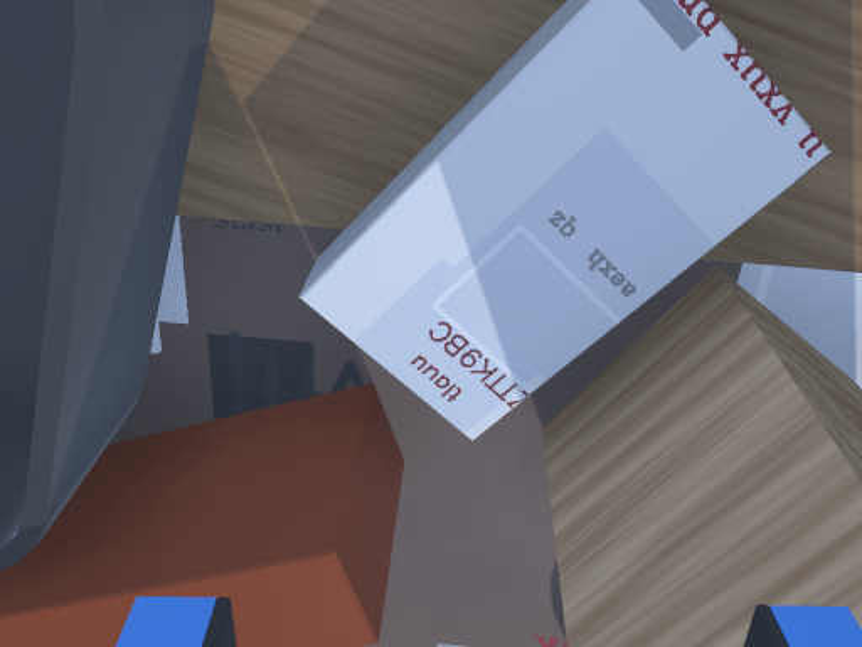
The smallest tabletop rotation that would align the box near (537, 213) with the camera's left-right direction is 46°.
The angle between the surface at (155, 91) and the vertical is 0°.
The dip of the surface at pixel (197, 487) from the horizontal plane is 90°.
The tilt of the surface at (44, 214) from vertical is 90°.
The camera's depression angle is 62°.
